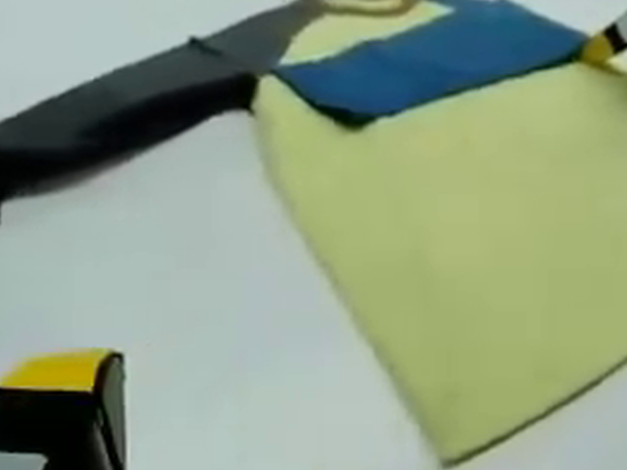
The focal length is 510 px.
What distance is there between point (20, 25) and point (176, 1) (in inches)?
7.04

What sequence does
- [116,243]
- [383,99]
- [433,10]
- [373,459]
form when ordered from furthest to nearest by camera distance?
1. [433,10]
2. [383,99]
3. [116,243]
4. [373,459]

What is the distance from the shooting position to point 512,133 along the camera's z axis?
0.32 meters

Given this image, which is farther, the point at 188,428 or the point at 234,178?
the point at 234,178

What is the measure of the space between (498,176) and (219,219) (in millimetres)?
165

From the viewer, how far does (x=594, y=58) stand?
395 mm

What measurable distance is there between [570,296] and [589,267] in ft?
0.08

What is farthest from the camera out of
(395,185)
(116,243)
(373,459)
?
(395,185)

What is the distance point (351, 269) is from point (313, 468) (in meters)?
0.10

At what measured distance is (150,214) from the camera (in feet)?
0.89

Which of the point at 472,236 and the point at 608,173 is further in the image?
the point at 608,173

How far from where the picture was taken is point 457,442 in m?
0.18

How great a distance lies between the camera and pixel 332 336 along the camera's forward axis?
22.2 centimetres

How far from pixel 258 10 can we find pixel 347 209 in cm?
28.6

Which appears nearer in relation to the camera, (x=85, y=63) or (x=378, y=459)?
(x=378, y=459)

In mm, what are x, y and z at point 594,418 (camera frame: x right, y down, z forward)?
(112, 85, 184)

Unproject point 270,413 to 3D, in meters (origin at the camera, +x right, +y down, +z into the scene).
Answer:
(-0.019, 0.072, 0.197)

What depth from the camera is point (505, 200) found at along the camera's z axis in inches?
10.90

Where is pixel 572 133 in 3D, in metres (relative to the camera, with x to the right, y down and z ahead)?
(0.184, -0.068, 0.325)

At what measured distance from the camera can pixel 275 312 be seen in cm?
23.0

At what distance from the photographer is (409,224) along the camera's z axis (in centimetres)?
26.6

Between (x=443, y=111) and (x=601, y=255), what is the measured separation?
0.15m

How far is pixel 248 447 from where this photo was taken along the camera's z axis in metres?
0.19
